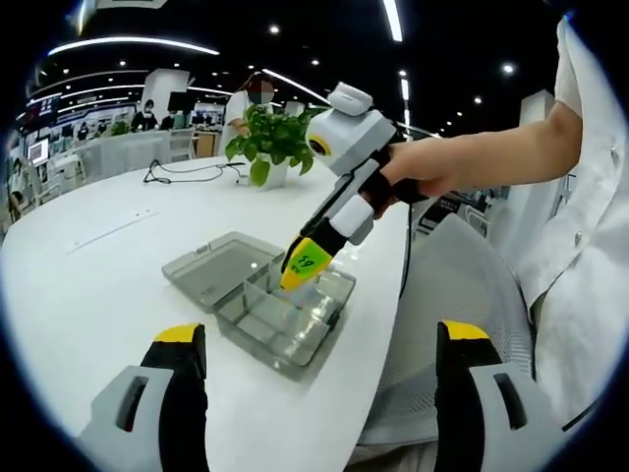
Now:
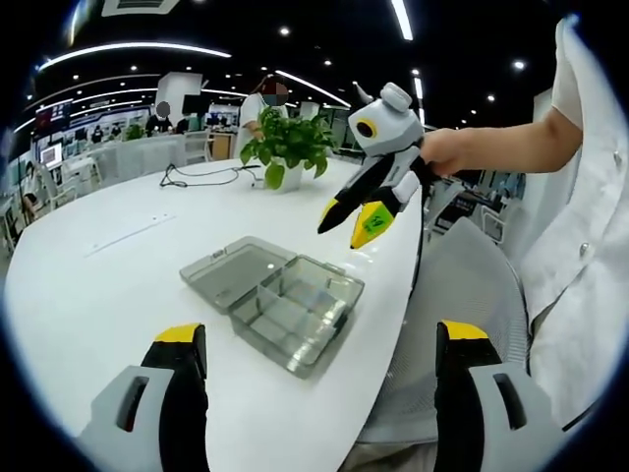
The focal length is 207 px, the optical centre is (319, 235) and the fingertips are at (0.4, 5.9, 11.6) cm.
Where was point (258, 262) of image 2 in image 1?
[244, 258]
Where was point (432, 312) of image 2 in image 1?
[425, 310]
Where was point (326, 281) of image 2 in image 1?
[315, 278]
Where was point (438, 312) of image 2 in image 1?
[431, 309]
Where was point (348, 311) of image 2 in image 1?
[340, 308]
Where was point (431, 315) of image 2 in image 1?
[424, 313]
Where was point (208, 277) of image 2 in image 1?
[192, 274]
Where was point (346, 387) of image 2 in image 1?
[342, 388]
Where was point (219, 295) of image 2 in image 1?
[204, 293]
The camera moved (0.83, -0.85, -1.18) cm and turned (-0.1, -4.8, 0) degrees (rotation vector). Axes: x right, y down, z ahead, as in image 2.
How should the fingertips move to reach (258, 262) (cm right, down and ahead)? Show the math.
In image 1: (244, 258)
Lens distortion: small
Corrected for the turn = (244, 258) rotated by (0.1, 4.8, 0) degrees = (263, 257)
Disparity in x = 263 - 258 = 5 px, too small to triangulate
Estimated depth: about 33.0 cm
Right of the camera: about -10.0 cm
Down from the camera: about 4.5 cm
Offset = (right, down, depth) - fingertips = (-10.0, 4.5, 33.0) - (0.4, 5.9, 11.6) = (-10.4, -1.4, 21.4) cm
Between the fingers? no
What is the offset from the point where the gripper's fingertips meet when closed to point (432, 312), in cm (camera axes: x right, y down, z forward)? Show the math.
In image 1: (425, 310)
Lens distortion: too large to triangulate
Estimated depth: about 27.7 cm
Right of the camera: about 18.0 cm
Down from the camera: about 12.3 cm
Offset = (right, down, depth) - fingertips = (18.0, 12.3, 27.7) - (0.4, 5.9, 11.6) = (17.6, 6.4, 16.1) cm
Between the fingers? no
